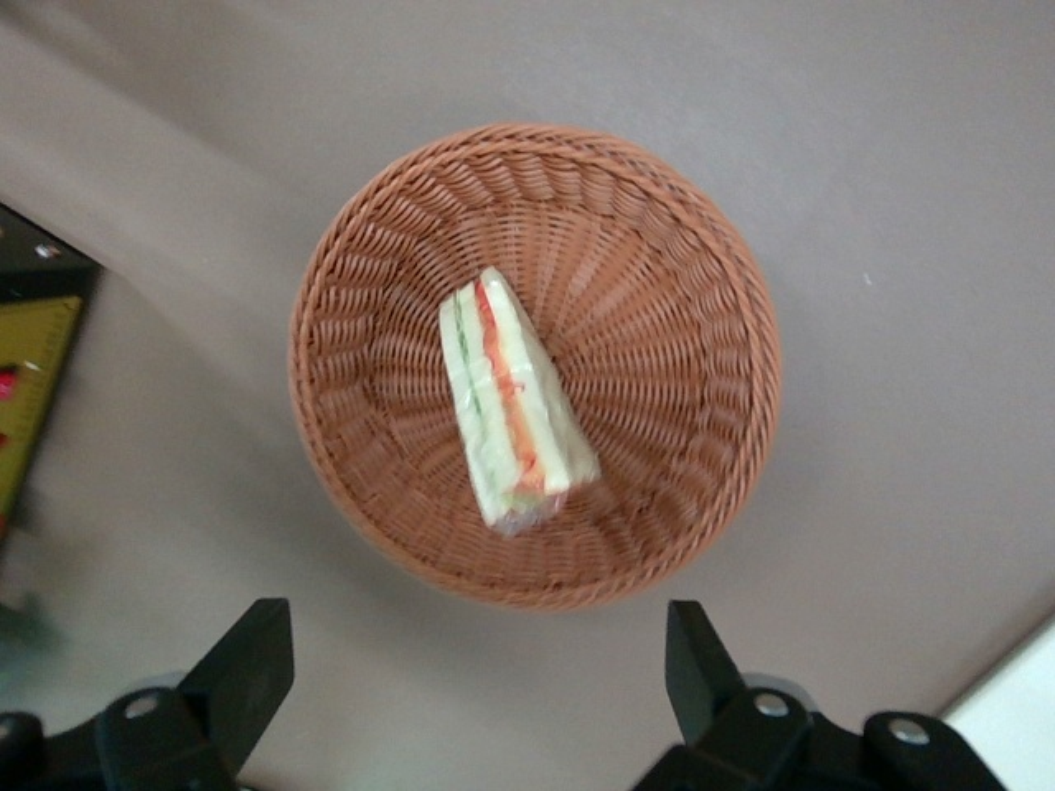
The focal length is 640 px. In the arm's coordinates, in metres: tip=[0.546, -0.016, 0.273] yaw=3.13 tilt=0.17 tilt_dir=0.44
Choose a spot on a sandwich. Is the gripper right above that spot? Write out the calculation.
Sandwich: pixel (513, 402)
Going straight down, the gripper lands at: (557, 424)
Offset right in the image: about -0.023 m
Offset up in the image: about 0.010 m
Image right, in the arm's axes = (cos(yaw), sin(yaw)) = (cos(3.13), sin(3.13)) = (-1.000, 0.012)
Image up, in the arm's axes = (-sin(yaw), cos(yaw)) = (-0.012, -1.000)
Move = offset right * image right + offset up * image up = -0.023 * (-1.000, 0.012) + 0.010 * (-0.012, -1.000) = (0.023, -0.010) m
Target = tip + move = (0.546, -0.016) + (0.023, -0.010) = (0.569, -0.026) m
Distance to move = sqrt(0.023^2 + (-0.010)^2) = 0.025 m
Lined up (within 0.02 m)? 0.025 >= 0.02, so no
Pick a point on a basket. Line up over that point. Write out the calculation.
Basket: pixel (693, 313)
Going straight down, the gripper lands at: (557, 424)
Offset right in the image: about 0.075 m
Offset up in the image: about 0.049 m
Image right, in the arm's axes = (cos(yaw), sin(yaw)) = (cos(3.13), sin(3.13)) = (-1.000, 0.012)
Image up, in the arm's axes = (-sin(yaw), cos(yaw)) = (-0.012, -1.000)
Move = offset right * image right + offset up * image up = 0.075 * (-1.000, 0.012) + 0.049 * (-0.012, -1.000) = (-0.076, -0.048) m
Target = tip + move = (0.546, -0.016) + (-0.076, -0.048) = (0.470, -0.064) m
Distance to move = sqrt((-0.076)^2 + (-0.048)^2) = 0.090 m
Lined up before moving (within 0.02 m)? 0.090 >= 0.02, so no
